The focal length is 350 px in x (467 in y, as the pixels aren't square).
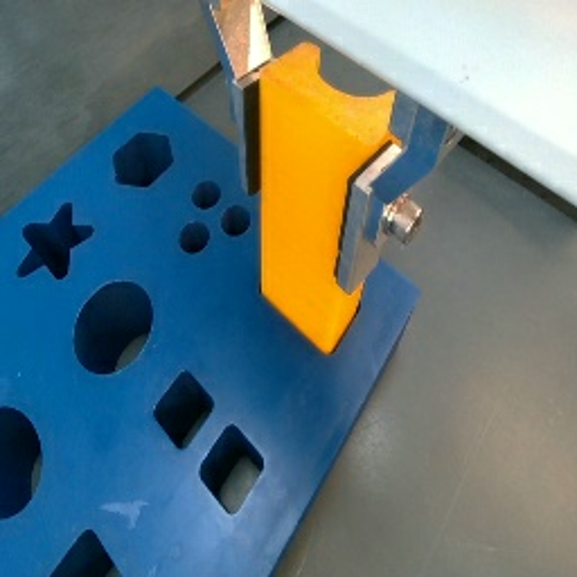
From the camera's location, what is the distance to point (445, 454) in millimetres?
206

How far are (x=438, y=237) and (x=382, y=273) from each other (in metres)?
0.097

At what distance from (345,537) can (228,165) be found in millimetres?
184

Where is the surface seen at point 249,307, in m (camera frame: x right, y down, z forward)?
(-0.018, 0.007, 0.193)

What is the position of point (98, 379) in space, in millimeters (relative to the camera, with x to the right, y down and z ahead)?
(-94, 34, 179)

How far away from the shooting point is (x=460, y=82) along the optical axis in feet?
0.218

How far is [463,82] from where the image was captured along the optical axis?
2.61 inches

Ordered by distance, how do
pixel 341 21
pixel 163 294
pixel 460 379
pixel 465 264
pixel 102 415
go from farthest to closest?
pixel 465 264 → pixel 460 379 → pixel 163 294 → pixel 102 415 → pixel 341 21

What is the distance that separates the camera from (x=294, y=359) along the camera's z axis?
18.0 cm

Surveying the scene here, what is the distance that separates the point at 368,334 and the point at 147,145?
0.191 metres

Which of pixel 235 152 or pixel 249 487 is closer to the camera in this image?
pixel 249 487

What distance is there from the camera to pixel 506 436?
20.9 centimetres

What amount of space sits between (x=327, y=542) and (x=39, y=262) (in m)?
0.213

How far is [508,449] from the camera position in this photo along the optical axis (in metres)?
0.206

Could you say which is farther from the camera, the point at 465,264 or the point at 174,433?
the point at 465,264

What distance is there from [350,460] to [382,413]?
0.030 metres

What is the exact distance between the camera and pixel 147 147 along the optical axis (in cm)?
26.2

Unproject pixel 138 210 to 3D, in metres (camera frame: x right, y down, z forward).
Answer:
(-0.091, -0.038, 0.223)

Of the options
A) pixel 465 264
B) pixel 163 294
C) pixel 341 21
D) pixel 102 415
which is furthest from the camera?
pixel 465 264

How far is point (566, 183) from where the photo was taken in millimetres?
63

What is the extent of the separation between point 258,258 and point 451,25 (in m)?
0.148

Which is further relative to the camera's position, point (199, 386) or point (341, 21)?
point (199, 386)

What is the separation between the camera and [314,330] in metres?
0.175
